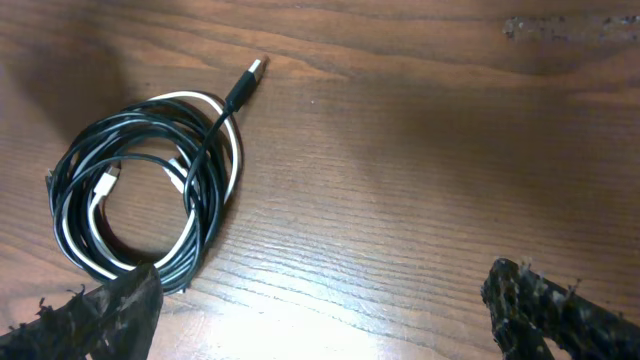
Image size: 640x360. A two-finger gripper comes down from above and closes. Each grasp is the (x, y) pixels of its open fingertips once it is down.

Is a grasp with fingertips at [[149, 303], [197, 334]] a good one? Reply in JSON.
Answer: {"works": false, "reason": "misses"}

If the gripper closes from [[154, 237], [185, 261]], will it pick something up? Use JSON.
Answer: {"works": false, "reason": "finger_hits_object"}

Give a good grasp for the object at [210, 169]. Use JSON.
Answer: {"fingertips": [[168, 217], [252, 235]]}

